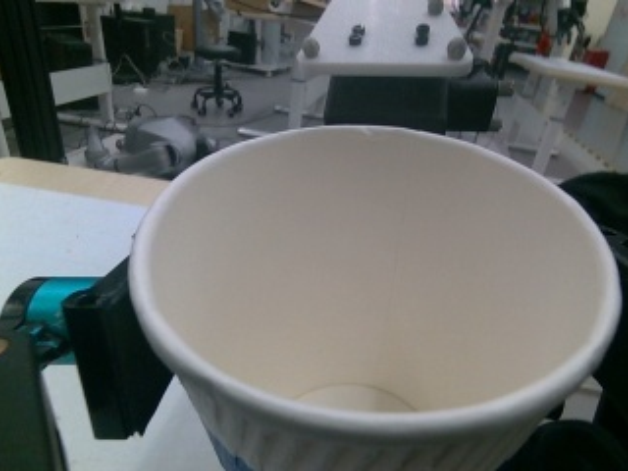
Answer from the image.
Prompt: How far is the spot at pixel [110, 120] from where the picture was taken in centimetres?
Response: 258.9 cm

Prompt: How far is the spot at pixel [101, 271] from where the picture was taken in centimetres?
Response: 38.8 cm

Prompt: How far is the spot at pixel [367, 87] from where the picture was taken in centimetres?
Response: 14.3 cm

